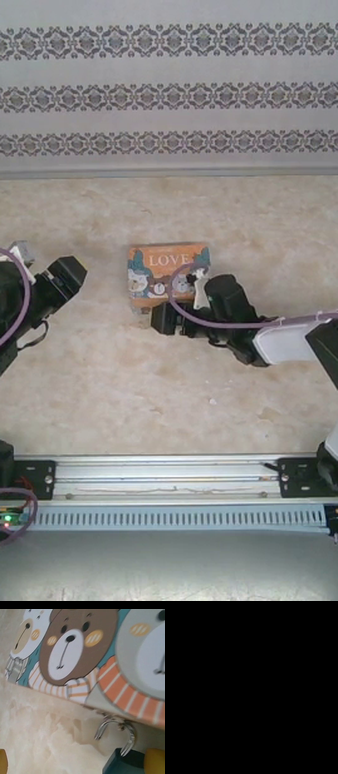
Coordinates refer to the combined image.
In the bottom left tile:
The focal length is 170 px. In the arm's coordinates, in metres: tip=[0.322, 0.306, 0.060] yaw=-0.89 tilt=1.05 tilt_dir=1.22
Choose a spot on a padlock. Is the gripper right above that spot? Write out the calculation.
Padlock: at (123, 768)
Where the gripper would land: (101, 758)
Gap right in the image ~ 0.016 m
Gap up in the image ~ -0.006 m
Image right, in the arm's axes = (cos(yaw), sin(yaw)) = (cos(-0.89), sin(-0.89)) = (0.629, -0.777)
Image up, in the arm's axes = (-sin(yaw), cos(yaw)) = (0.777, 0.629)
Move = gap right * image right + gap up * image up = 0.016 * (0.629, -0.777) + (-0.006) * (0.777, 0.629) = (0.005, -0.016) m
Goal = tip + move = (0.322, 0.306) + (0.005, -0.016) = (0.327, 0.290) m
Distance to move = sqrt(0.005**2 + (-0.016)**2) = 0.017 m
Lined up (within 0.02 m)? 0.017 < 0.02, so yes
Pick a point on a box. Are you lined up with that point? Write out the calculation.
Box: at (109, 644)
Where the gripper would land: (101, 758)
Gap right in the image ~ 0.040 m
Gap up in the image ~ 0.040 m
Image right, in the arm's axes = (cos(yaw), sin(yaw)) = (cos(-0.89), sin(-0.89)) = (0.629, -0.777)
Image up, in the arm's axes = (-sin(yaw), cos(yaw)) = (0.777, 0.629)
Move = gap right * image right + gap up * image up = 0.040 * (0.629, -0.777) + 0.040 * (0.777, 0.629) = (0.056, -0.006) m
Goal = tip + move = (0.322, 0.306) + (0.056, -0.006) = (0.378, 0.300) m
Distance to move = sqrt(0.056**2 + (-0.006)**2) = 0.056 m
Lined up (within 0.02 m)? 0.056 >= 0.02, so no
